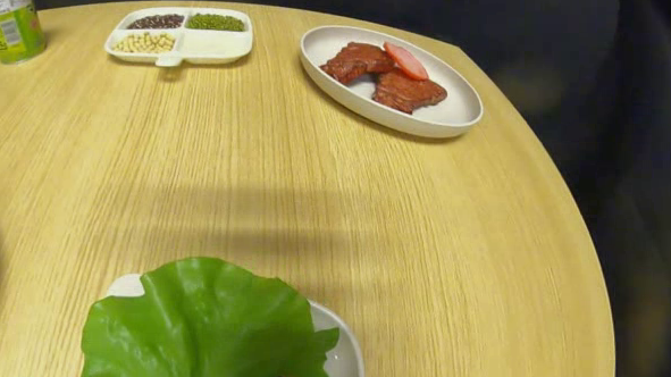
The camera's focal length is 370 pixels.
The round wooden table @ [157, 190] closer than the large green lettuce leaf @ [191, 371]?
no

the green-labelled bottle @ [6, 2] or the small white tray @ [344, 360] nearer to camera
It's the small white tray.

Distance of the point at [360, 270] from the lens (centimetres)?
It's 23.2 centimetres away.

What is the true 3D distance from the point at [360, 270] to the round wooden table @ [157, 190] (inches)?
That's roughly 5.8 inches.

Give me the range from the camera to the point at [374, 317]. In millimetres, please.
Its depth is about 212 millimetres.

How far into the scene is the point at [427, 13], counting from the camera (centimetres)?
Estimated at 62.5 centimetres.

